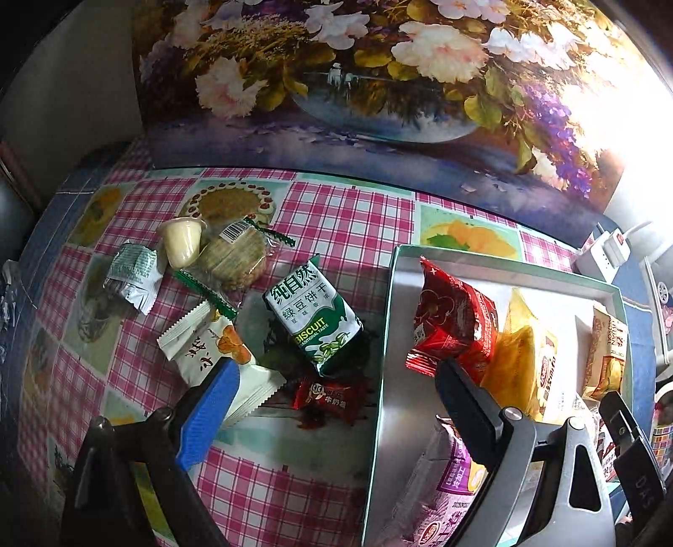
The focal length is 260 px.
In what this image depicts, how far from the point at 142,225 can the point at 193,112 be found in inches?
5.62

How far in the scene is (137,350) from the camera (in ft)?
0.57

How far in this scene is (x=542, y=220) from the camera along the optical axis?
0.21 metres

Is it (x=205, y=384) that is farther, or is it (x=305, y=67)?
(x=305, y=67)

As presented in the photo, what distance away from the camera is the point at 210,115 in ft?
0.69

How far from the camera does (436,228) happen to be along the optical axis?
8.64 inches

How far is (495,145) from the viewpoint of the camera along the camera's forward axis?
0.577 ft

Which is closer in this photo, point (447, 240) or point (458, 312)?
point (458, 312)

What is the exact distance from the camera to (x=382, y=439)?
0.15 m

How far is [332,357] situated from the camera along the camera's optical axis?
15.5 cm

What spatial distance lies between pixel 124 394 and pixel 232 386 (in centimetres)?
15.8

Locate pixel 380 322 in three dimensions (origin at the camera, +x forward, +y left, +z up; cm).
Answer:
(18.4, -3.2, -2.4)

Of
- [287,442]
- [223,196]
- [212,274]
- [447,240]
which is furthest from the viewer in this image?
[223,196]

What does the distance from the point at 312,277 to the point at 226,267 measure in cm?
6.5

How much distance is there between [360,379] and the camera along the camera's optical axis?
16.7cm

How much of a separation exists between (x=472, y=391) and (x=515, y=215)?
0.758 ft

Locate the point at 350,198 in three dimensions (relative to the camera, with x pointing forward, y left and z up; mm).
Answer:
(233, -14, 85)

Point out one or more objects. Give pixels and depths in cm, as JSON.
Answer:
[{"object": "small dark red candy", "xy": [324, 398], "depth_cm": 14.9}, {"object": "red packet", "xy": [454, 324], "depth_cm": 14.0}, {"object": "small jelly cup", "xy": [181, 244], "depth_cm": 18.4}, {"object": "green biscuit pack", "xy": [315, 320], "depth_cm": 16.0}, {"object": "table", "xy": [344, 211], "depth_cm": 22.6}, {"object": "purple packet", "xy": [441, 476], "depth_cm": 10.3}]
